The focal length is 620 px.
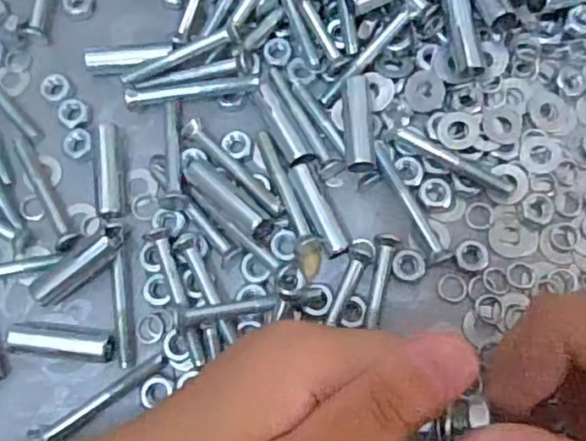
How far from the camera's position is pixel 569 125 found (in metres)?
0.259

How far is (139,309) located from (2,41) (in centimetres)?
13.8

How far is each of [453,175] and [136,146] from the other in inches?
5.25

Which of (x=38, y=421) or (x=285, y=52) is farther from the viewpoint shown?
(x=285, y=52)

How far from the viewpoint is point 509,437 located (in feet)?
0.484

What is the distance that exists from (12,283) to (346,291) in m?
0.135

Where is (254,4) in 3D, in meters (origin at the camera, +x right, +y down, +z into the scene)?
(-0.016, -0.092, 0.263)

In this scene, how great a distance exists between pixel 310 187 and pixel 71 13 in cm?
13.9

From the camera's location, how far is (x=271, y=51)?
0.270 metres

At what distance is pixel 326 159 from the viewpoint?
0.831 feet

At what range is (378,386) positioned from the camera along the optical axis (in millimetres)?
154

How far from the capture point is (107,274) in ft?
0.809

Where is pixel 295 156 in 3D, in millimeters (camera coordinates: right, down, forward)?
(1, -26, 250)

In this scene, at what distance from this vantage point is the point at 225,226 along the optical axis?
24.4 centimetres

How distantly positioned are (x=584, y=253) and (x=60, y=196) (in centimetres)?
21.5

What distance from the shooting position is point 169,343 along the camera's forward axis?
237mm

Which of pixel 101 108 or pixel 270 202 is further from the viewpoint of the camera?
pixel 101 108

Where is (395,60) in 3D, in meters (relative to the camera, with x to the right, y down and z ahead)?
(0.044, -0.068, 0.264)

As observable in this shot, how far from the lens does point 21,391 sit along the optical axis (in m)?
0.237

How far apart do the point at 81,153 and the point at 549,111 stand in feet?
0.651
